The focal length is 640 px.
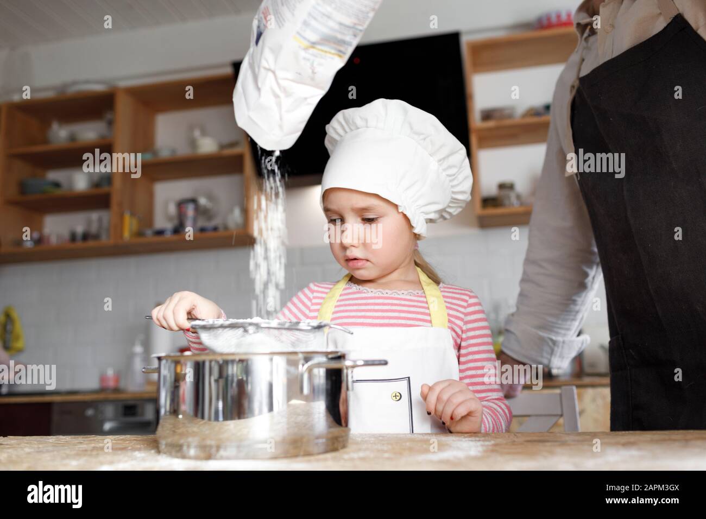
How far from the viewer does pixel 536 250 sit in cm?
128

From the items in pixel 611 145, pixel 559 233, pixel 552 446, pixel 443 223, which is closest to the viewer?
pixel 552 446

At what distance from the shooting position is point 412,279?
1.15 m

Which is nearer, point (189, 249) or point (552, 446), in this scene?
point (552, 446)

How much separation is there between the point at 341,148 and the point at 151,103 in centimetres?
261

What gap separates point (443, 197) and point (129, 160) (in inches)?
97.0

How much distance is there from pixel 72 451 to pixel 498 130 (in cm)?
251

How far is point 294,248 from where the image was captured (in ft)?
10.1

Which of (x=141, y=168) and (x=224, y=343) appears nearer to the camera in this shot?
(x=224, y=343)

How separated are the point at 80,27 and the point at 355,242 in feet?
10.2

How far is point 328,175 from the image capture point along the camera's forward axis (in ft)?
3.43

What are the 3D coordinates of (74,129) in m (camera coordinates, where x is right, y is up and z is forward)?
(-1.57, 0.73, 3.60)

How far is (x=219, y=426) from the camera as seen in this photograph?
0.52 m

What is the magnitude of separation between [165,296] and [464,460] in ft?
9.91

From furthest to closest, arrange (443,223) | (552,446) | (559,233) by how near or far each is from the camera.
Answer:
(443,223)
(559,233)
(552,446)

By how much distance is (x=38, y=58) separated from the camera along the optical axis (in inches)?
142

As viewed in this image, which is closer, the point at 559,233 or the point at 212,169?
the point at 559,233

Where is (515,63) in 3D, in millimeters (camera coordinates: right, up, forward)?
(760, 918, 3002)

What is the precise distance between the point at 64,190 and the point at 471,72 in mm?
2108

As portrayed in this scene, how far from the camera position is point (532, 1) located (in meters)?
3.02

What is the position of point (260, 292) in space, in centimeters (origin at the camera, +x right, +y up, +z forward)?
(-31, -11, 216)

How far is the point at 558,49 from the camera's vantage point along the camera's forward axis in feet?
9.39

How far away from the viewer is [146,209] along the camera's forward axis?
131 inches
